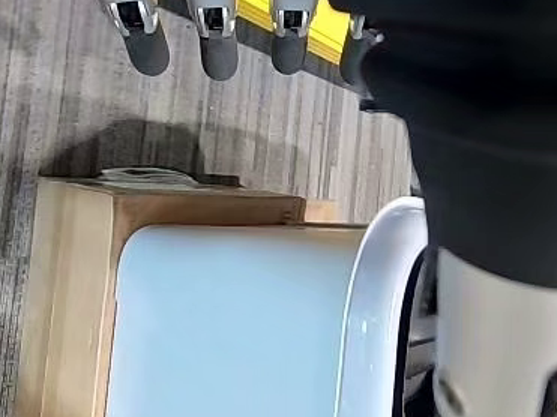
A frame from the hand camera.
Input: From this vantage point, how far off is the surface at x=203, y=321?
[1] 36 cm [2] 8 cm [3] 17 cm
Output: [1] 36 cm
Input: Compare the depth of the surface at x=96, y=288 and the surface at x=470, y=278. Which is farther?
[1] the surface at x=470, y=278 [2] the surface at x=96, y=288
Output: [2] the surface at x=96, y=288
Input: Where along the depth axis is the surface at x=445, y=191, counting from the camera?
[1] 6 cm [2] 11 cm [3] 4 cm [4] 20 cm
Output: [1] 6 cm
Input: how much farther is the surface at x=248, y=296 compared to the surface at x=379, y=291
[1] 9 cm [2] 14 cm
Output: [1] 9 cm
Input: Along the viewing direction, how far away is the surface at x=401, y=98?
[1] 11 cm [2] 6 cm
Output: [2] 6 cm
